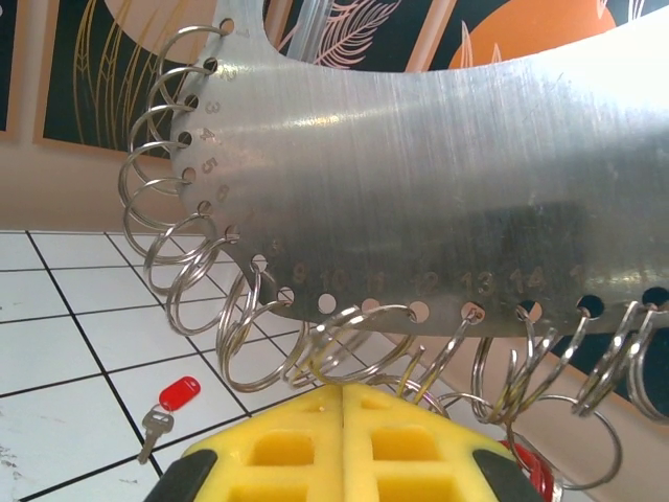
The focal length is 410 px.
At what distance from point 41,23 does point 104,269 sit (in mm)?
332

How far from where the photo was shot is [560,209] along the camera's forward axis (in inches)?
2.81

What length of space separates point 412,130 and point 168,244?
2.181ft

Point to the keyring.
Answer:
(180, 393)

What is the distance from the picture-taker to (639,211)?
0.067m

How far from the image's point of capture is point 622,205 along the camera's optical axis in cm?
6.8

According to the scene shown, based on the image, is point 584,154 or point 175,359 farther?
point 175,359

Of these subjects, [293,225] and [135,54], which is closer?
[293,225]

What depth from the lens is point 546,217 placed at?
0.237ft

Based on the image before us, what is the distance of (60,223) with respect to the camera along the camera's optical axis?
0.613 metres

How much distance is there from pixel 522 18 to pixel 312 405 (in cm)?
64.8

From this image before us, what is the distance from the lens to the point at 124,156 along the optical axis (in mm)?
682

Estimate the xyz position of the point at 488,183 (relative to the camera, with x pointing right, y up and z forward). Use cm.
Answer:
(2.8, 1.3, 7.5)

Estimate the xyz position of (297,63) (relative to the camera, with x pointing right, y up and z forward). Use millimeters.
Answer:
(-8, 42, 90)

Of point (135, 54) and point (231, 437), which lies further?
point (135, 54)

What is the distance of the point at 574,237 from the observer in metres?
0.071

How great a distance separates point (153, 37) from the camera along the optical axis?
0.632 meters

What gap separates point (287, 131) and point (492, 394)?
59.0cm

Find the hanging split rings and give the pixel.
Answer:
(355, 344)
